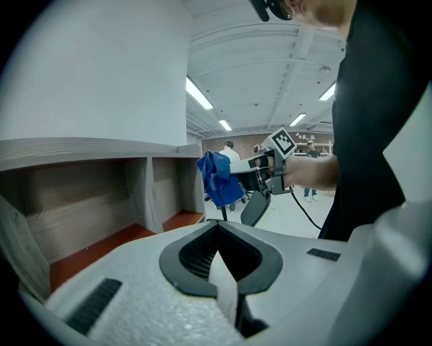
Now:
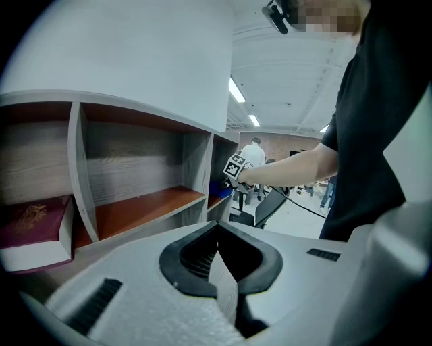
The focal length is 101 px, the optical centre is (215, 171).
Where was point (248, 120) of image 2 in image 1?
[219, 126]
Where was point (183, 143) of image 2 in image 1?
[126, 173]
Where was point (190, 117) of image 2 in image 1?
[131, 138]
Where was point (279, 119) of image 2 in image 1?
[249, 120]
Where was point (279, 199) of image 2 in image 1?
[260, 204]
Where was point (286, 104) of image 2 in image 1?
[253, 105]
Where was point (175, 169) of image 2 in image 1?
[124, 206]
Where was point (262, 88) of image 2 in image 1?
[228, 93]
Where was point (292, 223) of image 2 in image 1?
[281, 218]
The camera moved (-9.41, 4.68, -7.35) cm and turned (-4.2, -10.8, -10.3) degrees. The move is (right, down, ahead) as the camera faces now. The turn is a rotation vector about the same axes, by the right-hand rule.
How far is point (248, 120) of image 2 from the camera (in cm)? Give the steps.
Match in image 1: (219, 126)
Lens distortion: small
Without the rotation = (219, 126) rotated by (4.2, 10.8, 10.3) degrees = (248, 118)
Disparity in y = 118 - 120 = -2 px, too small to triangulate
Depth ≈ 407.5 cm
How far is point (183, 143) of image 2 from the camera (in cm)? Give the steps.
Match in image 1: (126, 173)
Lens distortion: too large to triangulate
Depth ≈ 37.3 cm
